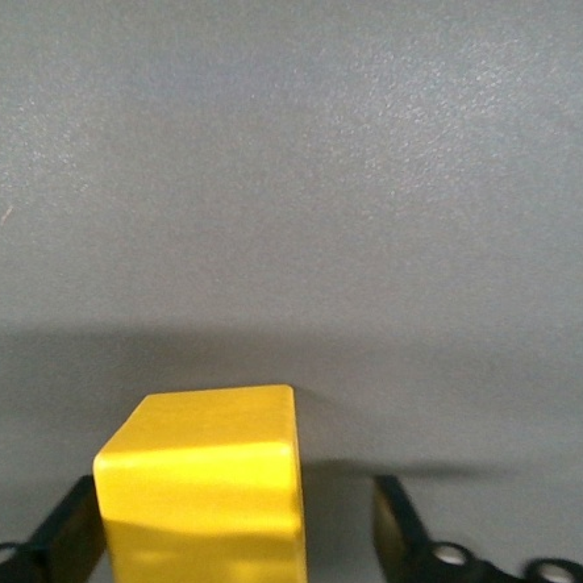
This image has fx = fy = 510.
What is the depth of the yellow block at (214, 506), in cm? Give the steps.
Actual size ≈ 4.8 cm
Edge pixels: (101, 515), (302, 500)
Apparent size = √((302 - 101)² + (515 - 500)²) = 202 px
Distance = focal length × actual size / apparent size = 510 × 4.8 / 202 = 12.1 cm
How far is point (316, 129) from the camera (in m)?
0.159
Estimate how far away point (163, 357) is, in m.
0.171
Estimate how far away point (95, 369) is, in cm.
17.2
